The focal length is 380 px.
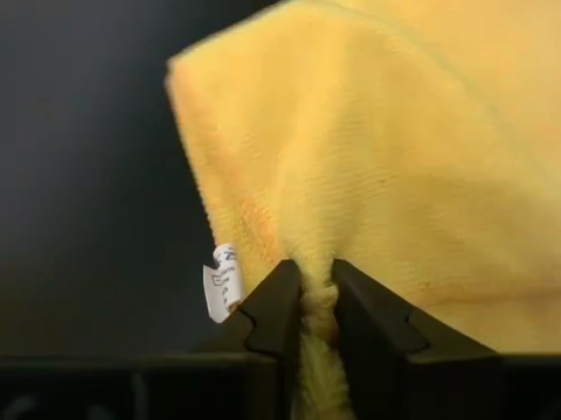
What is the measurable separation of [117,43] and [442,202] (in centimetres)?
17.0

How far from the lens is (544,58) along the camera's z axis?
0.126 metres

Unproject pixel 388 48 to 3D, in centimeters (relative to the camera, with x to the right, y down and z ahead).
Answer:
(3.6, -5.4, 12.6)

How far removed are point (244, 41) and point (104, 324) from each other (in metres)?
0.117

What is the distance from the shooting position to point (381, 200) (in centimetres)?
11.4

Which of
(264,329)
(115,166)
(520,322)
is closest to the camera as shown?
(264,329)

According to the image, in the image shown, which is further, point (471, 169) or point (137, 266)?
point (137, 266)

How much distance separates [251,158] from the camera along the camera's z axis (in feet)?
0.397

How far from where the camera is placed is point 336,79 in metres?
0.123

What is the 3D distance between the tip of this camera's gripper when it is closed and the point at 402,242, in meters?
0.027

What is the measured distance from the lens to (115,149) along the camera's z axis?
16.6 centimetres

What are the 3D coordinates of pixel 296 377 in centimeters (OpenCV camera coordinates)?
(0.4, 4.0, 9.1)

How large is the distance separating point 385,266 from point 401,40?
3.02 inches

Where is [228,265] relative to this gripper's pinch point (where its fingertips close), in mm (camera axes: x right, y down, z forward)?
(-26, -4, 2)

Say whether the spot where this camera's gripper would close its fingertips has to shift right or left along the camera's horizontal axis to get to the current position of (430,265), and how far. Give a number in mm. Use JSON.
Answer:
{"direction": "right", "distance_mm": 32}

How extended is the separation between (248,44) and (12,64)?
0.147 meters

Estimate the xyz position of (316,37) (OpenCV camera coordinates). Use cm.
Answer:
(1.2, -5.9, 13.0)

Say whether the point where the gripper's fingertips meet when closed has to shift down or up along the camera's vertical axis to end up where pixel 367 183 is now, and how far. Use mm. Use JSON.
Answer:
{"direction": "up", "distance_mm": 28}

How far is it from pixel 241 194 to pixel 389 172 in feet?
0.152

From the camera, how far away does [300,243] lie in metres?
0.103

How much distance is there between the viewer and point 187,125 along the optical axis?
0.436ft

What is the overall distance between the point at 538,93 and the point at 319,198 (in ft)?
0.271

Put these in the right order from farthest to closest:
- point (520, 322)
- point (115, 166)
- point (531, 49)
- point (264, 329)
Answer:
1. point (115, 166)
2. point (531, 49)
3. point (520, 322)
4. point (264, 329)

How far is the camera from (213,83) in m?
0.133

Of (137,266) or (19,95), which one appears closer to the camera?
(137,266)

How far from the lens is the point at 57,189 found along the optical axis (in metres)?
0.165
